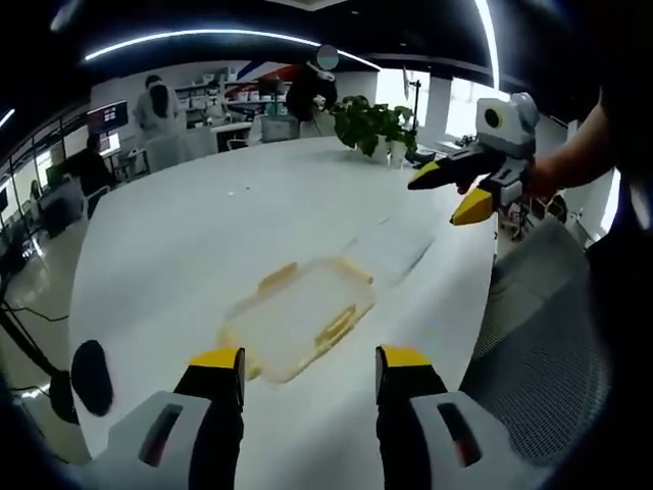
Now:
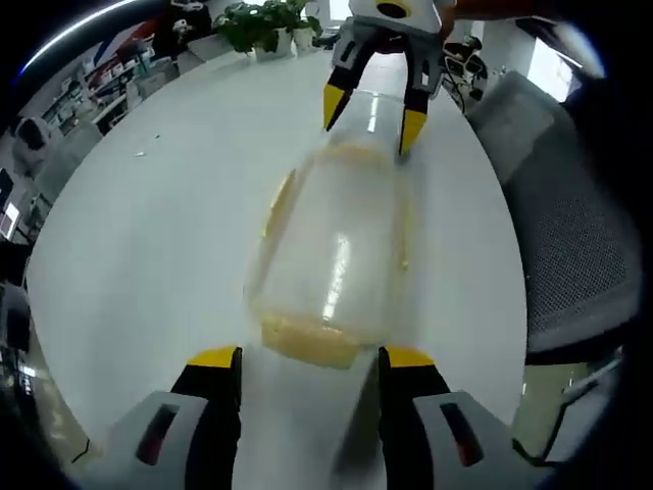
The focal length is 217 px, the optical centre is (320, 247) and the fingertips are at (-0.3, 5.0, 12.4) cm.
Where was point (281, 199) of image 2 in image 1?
[279, 276]
